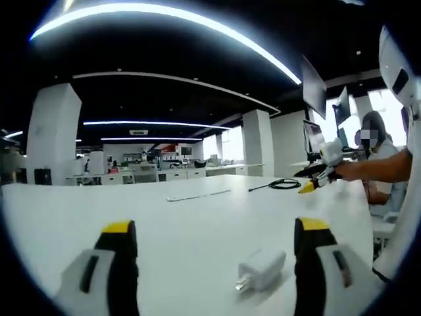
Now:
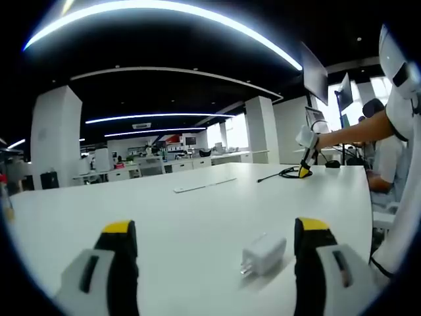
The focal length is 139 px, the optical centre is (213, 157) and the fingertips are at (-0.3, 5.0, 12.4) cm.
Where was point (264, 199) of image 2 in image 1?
[260, 212]
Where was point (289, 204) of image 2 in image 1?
[285, 217]
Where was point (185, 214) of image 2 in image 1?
[178, 224]
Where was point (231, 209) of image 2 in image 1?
[226, 220]
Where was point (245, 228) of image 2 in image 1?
[240, 241]
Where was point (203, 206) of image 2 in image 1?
[197, 216]
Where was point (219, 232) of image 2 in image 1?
[213, 244]
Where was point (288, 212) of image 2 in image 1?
[284, 225]
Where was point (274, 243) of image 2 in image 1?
[272, 257]
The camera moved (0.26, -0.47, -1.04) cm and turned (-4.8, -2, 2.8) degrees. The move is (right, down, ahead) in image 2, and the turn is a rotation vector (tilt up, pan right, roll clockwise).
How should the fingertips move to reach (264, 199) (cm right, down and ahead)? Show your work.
In image 1: (260, 212)
Lens distortion: small
Corrected for the turn = (260, 212) rotated by (4.8, 2, -2.8) degrees = (266, 197)
Shift in x = 266 − 264 = 2 px, too small to triangulate
Depth ≈ 34.5 cm
Right of the camera ≈ 13.7 cm
Down from the camera ≈ 11.4 cm
From the fingertips = (right, down, depth) − fingertips = (13.7, 11.4, 34.5) − (-0.3, 5.0, 12.4) = (14.0, 6.4, 22.1) cm
Is that point where the fingertips would close? no
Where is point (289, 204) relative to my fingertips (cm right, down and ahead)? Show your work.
In image 1: (285, 217)
Lens distortion: too large to triangulate
Depth ≈ 28.2 cm
Right of the camera ≈ 18.1 cm
Down from the camera ≈ 11.2 cm
From the fingertips = (right, down, depth) − fingertips = (18.1, 11.2, 28.2) − (-0.3, 5.0, 12.4) = (18.4, 6.2, 15.8) cm
Is that point where the fingertips would close? no
